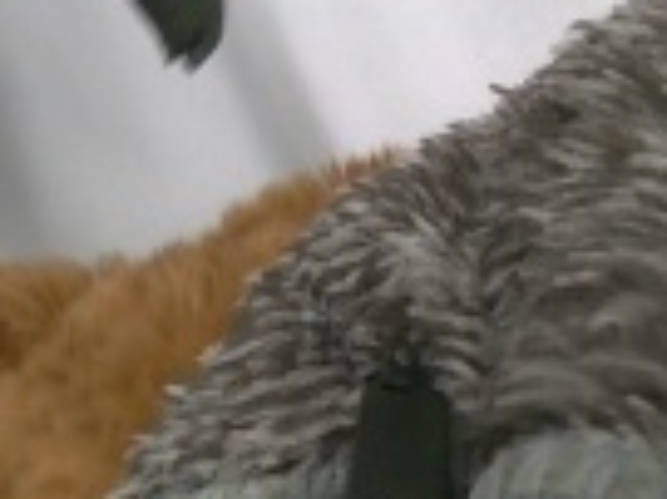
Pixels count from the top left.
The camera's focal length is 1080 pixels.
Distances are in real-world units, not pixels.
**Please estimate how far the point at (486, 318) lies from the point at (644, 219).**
0.016 meters

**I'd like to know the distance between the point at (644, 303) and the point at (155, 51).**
0.231 meters

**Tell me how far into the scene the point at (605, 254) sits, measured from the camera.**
0.089 meters

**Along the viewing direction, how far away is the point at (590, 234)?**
0.091 meters

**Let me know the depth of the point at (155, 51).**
0.297 meters

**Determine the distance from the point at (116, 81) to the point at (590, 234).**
0.219 meters

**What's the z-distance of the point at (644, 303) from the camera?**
0.084 meters

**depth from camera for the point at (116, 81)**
0.292 meters

